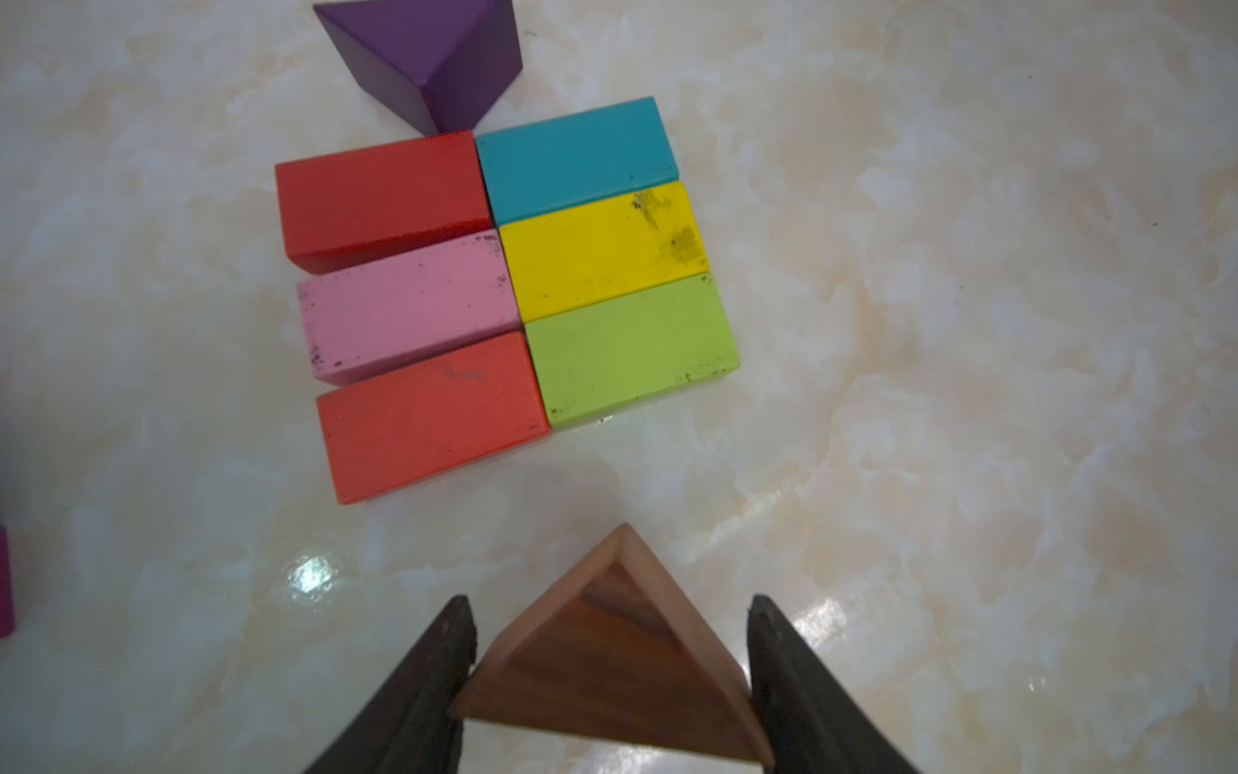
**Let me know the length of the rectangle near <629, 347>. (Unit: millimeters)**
58 mm.

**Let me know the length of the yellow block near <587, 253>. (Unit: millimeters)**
59 mm.

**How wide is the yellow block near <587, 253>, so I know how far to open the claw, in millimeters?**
29 mm.

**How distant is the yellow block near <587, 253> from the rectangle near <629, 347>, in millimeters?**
30 mm.

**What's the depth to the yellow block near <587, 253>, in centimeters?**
13.2 cm.

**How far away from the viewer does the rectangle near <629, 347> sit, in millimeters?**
128 mm.

